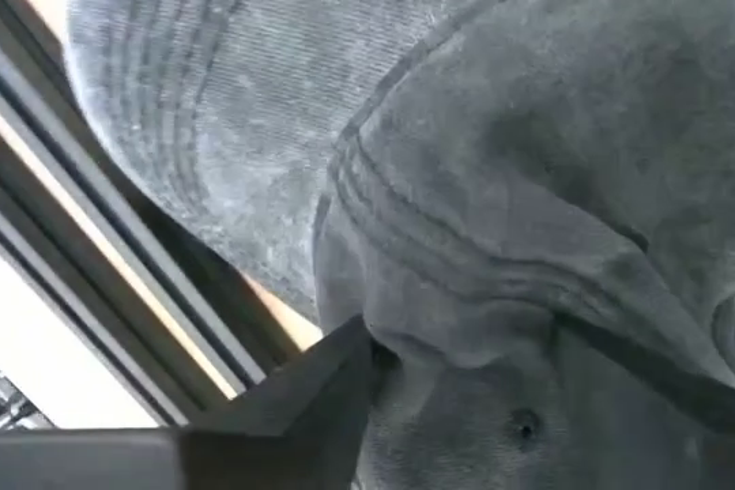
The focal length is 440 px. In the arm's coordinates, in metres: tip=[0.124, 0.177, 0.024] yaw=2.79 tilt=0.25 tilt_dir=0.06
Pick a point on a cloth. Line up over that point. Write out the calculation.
Cloth: pixel (466, 165)
Spot straight below the gripper: (458, 326)
Error right in the picture ≈ 0.002 m
Error up in the picture ≈ 0.042 m
Picture right, in the arm's axes = (cos(yaw), sin(yaw)) = (cos(2.79), sin(2.79)) = (-0.939, 0.344)
Picture up, in the arm's axes = (-sin(yaw), cos(yaw)) = (-0.344, -0.939)
Move = error right × picture right + error up × picture up = 0.002 × (-0.939, 0.344) + 0.042 × (-0.344, -0.939) = (-0.016, -0.039) m
Target = tip + move = (0.124, 0.177) + (-0.016, -0.039) = (0.108, 0.138) m
Length of the move = √((-0.016)² + (-0.039)²) = 0.042 m
Lined up before the move (within 0.02 m)? 0.042 ≥ 0.02, so no
